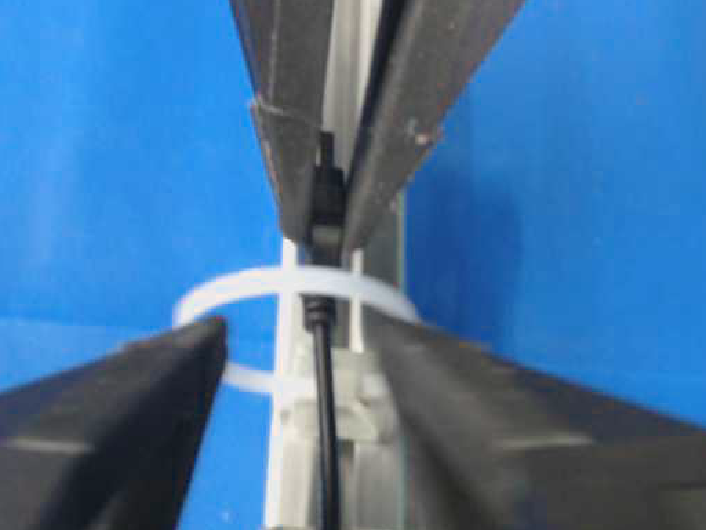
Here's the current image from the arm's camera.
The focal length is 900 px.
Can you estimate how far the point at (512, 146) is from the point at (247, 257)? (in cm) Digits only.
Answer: 8.6
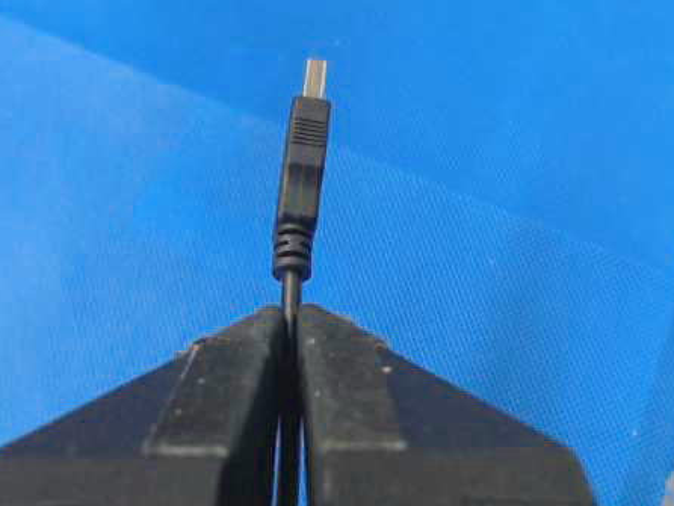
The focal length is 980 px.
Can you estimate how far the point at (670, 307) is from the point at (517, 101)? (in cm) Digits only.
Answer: 7.3
